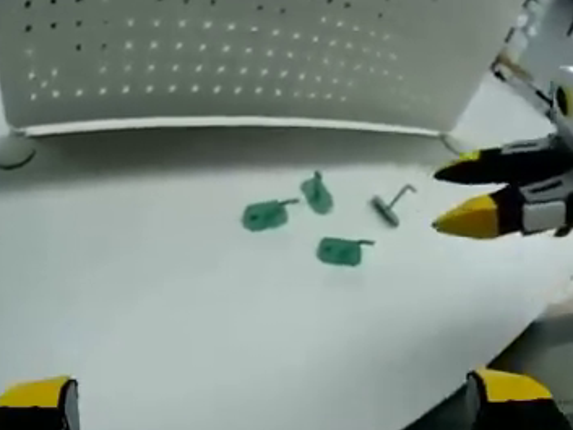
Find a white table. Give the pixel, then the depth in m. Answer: (151,341), 0.214 m
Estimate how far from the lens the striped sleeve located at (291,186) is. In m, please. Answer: I can't spot any striped sleeve.
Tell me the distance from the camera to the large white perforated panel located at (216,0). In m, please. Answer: 0.286 m.
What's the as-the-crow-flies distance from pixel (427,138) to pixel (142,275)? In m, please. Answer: 0.532 m.
